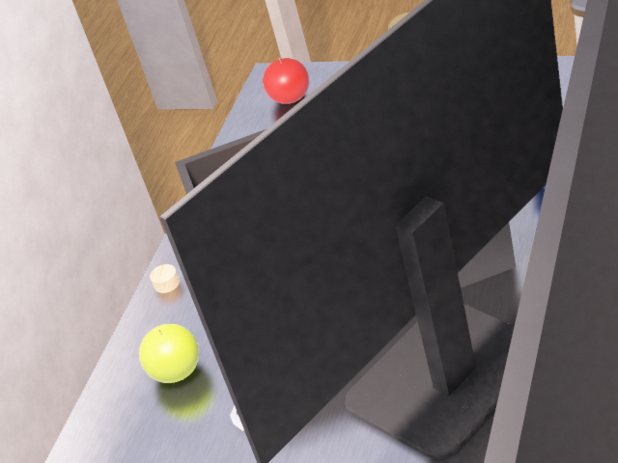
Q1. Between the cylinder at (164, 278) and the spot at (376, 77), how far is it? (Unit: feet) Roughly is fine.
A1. Approximately 2 feet.

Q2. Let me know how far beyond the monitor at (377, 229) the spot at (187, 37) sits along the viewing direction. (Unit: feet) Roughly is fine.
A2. Approximately 7 feet.

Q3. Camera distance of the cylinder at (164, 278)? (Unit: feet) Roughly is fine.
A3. Approximately 6 feet.

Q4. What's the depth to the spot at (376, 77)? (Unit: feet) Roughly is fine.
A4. Approximately 4 feet.

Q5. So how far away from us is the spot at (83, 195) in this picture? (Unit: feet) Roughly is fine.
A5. Approximately 7 feet.

